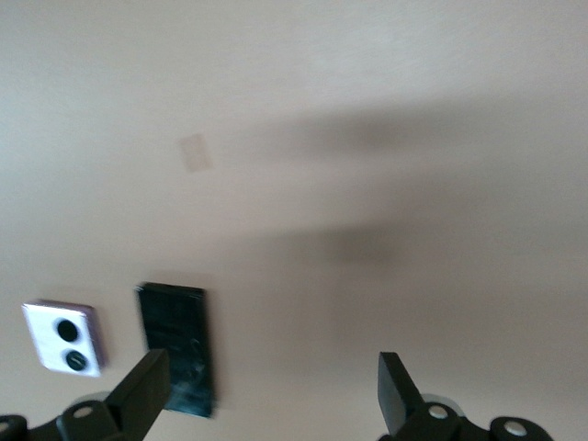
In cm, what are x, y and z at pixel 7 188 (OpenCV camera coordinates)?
(-28.5, -3.5, 34.8)

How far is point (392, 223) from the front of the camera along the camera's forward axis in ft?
0.923

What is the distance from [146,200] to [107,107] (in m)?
0.083

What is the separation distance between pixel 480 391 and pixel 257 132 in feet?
0.988

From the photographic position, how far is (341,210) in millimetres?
286

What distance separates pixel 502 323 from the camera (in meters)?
0.292

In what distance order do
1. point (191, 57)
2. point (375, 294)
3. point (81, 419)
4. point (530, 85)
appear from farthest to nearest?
point (375, 294)
point (191, 57)
point (530, 85)
point (81, 419)

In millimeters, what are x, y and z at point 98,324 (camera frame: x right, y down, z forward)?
(-220, 111, 392)

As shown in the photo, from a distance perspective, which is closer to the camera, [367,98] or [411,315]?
[367,98]

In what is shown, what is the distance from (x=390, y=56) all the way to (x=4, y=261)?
1.440 ft

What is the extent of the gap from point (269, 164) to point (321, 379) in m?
0.219

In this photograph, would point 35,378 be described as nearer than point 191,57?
No

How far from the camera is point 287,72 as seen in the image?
10.06 inches

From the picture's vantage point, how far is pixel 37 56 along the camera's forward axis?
0.952ft

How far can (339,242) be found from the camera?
0.973 feet

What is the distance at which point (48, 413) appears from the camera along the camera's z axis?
0.472 metres

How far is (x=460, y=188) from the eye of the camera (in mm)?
261
